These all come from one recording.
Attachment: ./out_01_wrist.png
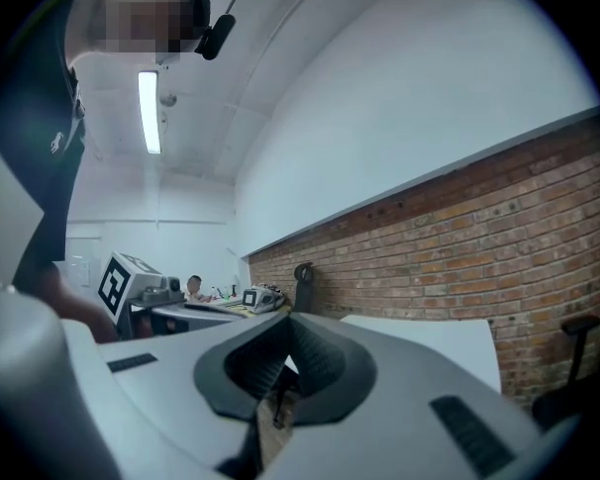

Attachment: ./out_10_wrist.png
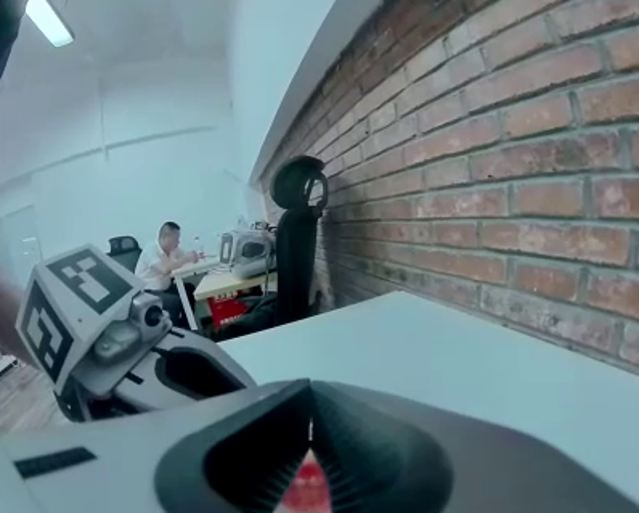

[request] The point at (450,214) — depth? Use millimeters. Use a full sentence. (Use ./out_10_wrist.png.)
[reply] The point at (450,214) is at a depth of 430 mm.
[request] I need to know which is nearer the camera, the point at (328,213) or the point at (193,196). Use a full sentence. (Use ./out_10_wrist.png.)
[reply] When the point at (328,213) and the point at (193,196) are compared by distance to the camera, the closer is the point at (328,213).
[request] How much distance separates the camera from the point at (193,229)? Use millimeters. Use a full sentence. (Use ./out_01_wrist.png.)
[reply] Along the camera's viewing axis, the point at (193,229) is 2076 mm out.
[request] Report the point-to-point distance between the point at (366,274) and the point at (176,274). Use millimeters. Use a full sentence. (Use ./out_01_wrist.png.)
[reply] The direct distance between the point at (366,274) and the point at (176,274) works out to 2376 mm.
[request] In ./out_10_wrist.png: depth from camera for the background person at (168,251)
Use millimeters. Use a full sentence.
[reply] The distance from the camera to the background person at (168,251) is 1771 mm.
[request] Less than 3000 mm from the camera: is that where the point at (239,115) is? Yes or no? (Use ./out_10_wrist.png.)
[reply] yes
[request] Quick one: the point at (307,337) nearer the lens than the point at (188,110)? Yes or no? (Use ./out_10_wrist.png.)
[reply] yes
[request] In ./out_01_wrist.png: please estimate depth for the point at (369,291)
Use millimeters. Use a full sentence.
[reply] Seen from the camera, the point at (369,291) lies at a depth of 835 mm.
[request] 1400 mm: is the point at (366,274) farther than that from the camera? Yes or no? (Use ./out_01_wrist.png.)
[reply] no
